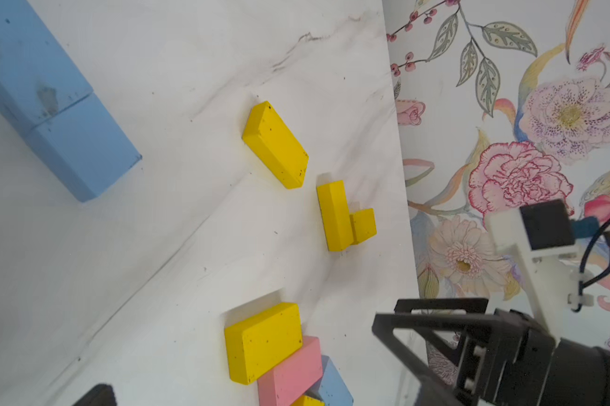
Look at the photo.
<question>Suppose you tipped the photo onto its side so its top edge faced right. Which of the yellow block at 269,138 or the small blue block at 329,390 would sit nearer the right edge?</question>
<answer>the yellow block</answer>
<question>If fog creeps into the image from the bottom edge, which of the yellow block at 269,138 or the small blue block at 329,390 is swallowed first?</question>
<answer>the small blue block</answer>
